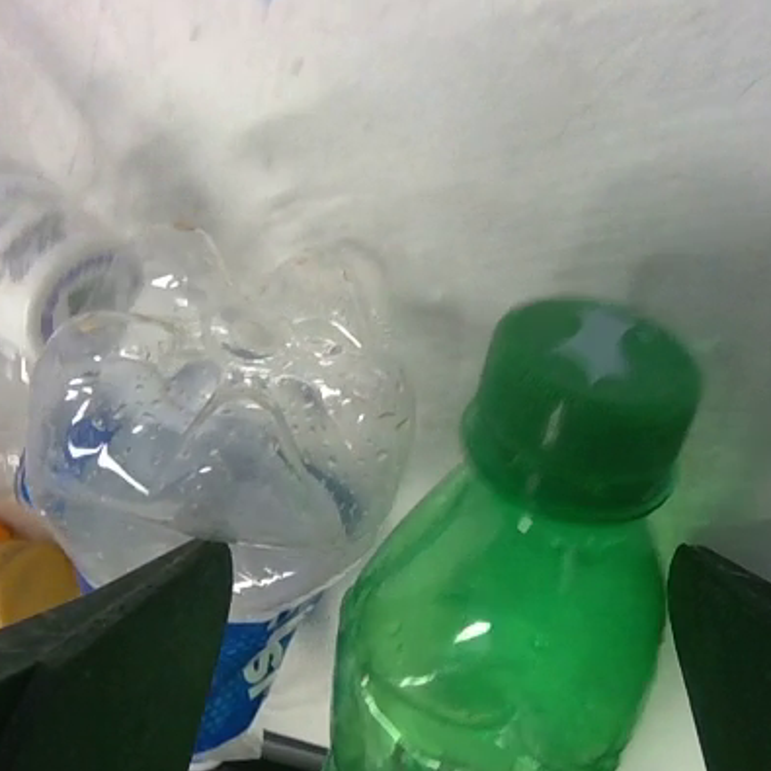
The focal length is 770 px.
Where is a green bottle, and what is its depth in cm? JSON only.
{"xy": [498, 639], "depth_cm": 12.0}
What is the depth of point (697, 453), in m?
0.138
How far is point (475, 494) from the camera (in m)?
0.121
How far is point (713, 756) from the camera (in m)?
0.122
